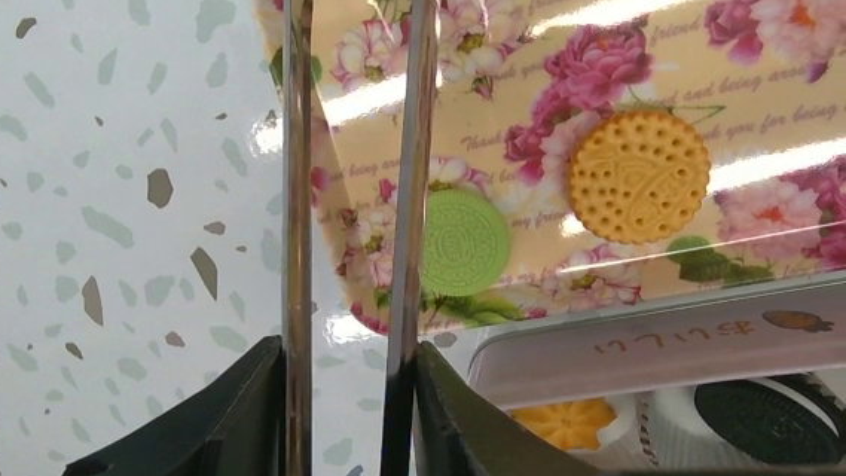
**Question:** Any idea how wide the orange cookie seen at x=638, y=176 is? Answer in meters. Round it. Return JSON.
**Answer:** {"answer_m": 0.05}

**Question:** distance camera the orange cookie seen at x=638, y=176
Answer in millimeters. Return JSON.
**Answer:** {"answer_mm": 202}

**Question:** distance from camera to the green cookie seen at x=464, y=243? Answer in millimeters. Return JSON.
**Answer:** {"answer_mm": 231}

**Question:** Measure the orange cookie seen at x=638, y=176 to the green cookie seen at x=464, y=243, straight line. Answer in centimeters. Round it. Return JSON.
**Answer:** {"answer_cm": 7}

